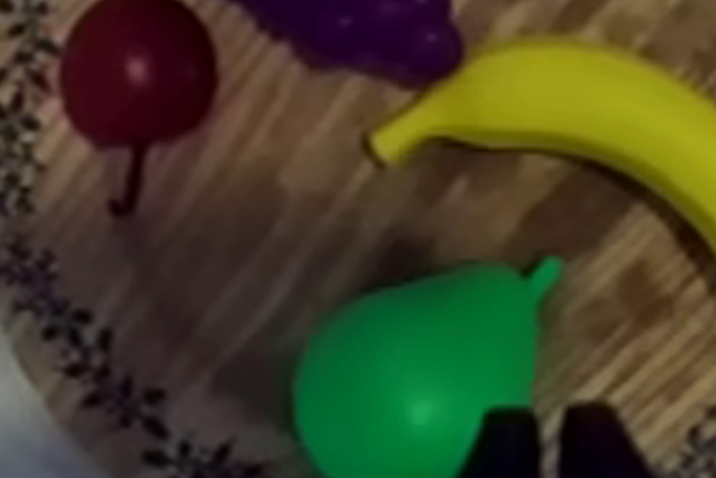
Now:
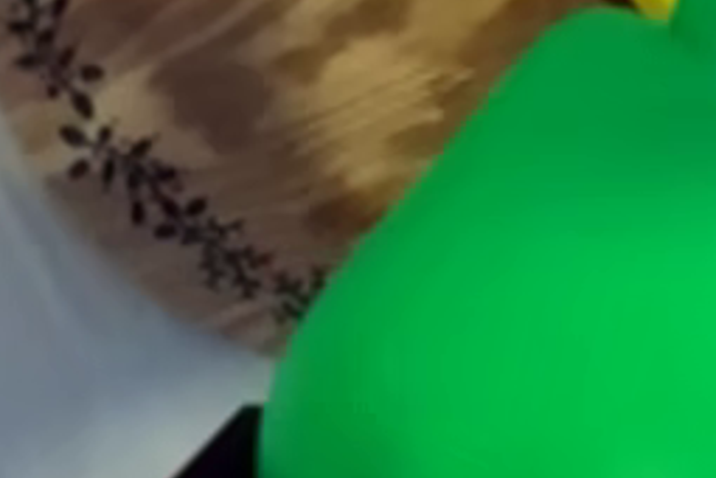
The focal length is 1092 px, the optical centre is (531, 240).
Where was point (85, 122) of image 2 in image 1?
[163, 442]
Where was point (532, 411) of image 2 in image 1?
out of view
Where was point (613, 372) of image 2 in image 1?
out of view
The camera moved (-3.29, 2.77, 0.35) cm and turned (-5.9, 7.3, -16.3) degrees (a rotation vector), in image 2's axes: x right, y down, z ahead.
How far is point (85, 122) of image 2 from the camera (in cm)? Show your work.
In image 1: (163, 442)
Lens distortion: too large to triangulate
Depth by eye ≈ 33.1 cm
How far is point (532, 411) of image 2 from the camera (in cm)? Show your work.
In image 1: out of view, so can't triangulate
Depth by eye ≈ 9.7 cm
